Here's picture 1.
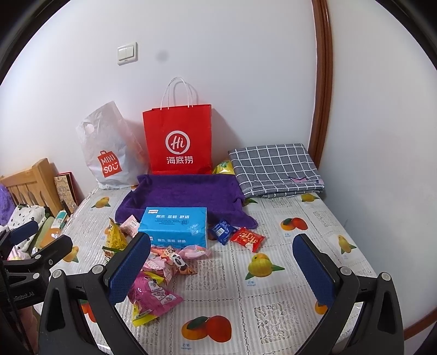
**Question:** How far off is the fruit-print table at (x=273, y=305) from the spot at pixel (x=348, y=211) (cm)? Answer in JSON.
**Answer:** {"result_cm": 50.6}

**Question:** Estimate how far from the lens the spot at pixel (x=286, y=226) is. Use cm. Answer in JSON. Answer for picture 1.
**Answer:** {"result_cm": 42.5}

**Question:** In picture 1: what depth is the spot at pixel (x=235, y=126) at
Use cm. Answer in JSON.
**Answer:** {"result_cm": 64.4}

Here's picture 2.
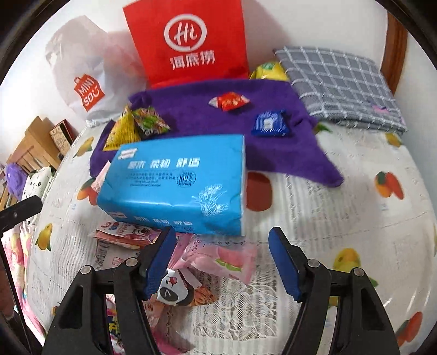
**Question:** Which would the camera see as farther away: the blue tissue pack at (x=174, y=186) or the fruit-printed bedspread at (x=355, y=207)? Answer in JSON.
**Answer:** {"result": "fruit-printed bedspread"}

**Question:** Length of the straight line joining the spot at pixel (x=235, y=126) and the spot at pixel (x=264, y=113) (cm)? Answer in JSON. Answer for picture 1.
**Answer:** {"result_cm": 13.4}

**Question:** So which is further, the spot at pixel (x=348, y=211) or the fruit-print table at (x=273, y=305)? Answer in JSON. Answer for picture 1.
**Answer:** {"result": "spot at pixel (x=348, y=211)"}

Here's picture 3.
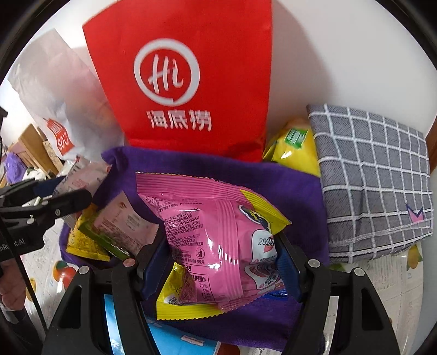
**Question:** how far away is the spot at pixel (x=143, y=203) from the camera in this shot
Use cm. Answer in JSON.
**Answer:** {"result_cm": 22.9}

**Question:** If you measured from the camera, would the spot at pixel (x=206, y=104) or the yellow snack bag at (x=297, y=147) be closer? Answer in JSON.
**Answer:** {"result": "spot at pixel (x=206, y=104)"}

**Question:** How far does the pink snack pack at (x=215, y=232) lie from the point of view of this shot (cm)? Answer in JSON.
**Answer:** {"result_cm": 8.2}

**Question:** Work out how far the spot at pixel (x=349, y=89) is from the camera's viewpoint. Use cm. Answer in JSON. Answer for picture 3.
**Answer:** {"result_cm": 19.1}

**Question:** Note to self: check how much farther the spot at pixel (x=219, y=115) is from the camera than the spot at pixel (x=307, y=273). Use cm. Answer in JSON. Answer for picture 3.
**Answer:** {"result_cm": 11.7}

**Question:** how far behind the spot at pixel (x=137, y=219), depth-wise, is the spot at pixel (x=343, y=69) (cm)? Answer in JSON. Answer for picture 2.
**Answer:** {"result_cm": 9.8}

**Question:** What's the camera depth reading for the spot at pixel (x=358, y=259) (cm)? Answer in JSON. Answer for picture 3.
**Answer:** {"result_cm": 13.8}

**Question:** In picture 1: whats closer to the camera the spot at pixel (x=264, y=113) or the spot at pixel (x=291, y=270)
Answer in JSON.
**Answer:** {"result": "spot at pixel (x=291, y=270)"}

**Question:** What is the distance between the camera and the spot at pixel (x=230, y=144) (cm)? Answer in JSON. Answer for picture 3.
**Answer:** {"result_cm": 21.5}

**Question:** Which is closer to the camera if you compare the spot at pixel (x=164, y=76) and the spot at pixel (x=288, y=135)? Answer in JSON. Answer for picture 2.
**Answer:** {"result": "spot at pixel (x=288, y=135)"}

